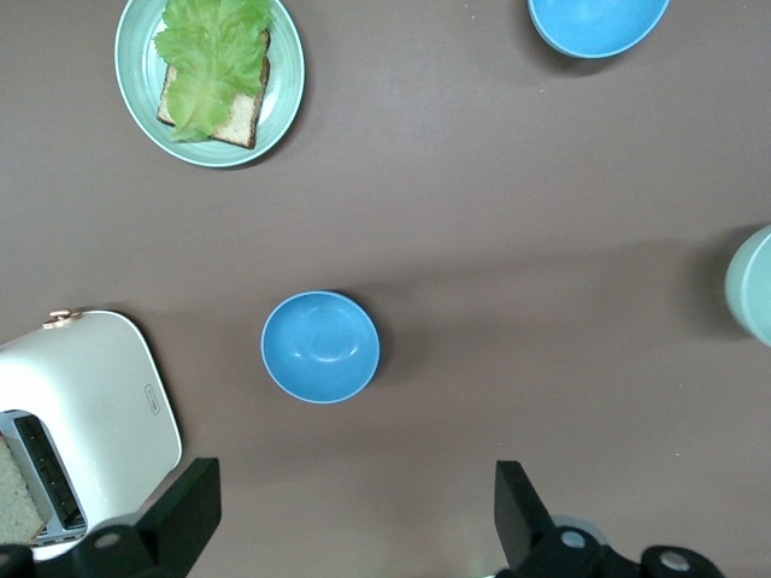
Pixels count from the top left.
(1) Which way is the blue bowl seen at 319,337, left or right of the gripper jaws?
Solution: Left
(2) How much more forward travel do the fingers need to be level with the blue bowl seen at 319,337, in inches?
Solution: About 16.0 inches
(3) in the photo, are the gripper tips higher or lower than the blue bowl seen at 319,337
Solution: Lower
